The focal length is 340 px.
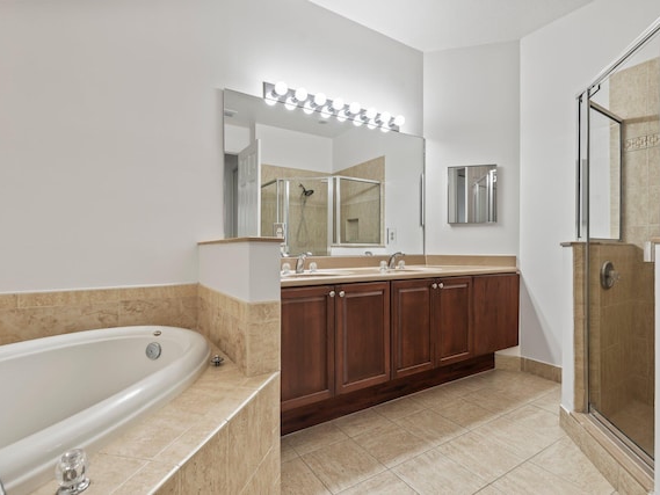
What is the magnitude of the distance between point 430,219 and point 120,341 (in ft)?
7.81

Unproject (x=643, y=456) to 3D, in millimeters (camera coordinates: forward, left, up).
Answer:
(1290, -1176, -783)

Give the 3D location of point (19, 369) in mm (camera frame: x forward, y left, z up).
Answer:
(1318, 1186, -465)

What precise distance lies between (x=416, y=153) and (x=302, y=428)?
88.5 inches

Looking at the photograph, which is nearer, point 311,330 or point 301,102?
point 311,330

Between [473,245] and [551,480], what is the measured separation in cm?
173

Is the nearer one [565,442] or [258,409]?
[258,409]

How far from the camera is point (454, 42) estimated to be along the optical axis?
279cm

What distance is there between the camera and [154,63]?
181 centimetres

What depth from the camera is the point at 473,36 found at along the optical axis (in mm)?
2695

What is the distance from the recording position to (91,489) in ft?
2.14

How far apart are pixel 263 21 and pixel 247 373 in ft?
6.82

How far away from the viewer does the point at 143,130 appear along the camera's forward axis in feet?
5.84

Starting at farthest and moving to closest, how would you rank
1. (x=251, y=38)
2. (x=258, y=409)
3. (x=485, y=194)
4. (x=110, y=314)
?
(x=485, y=194) > (x=251, y=38) > (x=110, y=314) > (x=258, y=409)

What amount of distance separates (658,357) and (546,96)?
2087 millimetres

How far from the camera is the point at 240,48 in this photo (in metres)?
2.07

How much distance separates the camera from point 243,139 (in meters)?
2.09

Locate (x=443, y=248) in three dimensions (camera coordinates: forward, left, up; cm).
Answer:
(290, -96, -1)

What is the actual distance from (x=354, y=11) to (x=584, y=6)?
5.07 ft

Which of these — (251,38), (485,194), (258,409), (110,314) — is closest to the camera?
(258,409)

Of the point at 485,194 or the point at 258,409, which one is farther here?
the point at 485,194

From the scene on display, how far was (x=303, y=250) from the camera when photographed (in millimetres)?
2311

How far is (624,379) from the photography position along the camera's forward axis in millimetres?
1565
